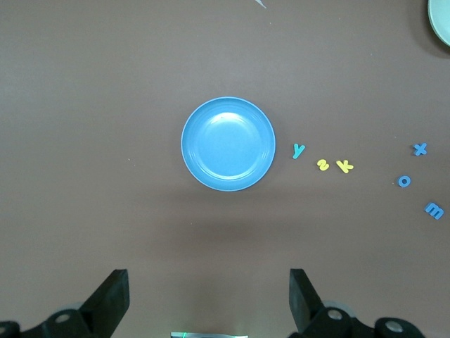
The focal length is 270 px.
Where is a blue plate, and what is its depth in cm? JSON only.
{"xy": [227, 136], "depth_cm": 58.4}
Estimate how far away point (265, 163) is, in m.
0.578
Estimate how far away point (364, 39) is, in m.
0.546
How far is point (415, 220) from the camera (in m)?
0.603
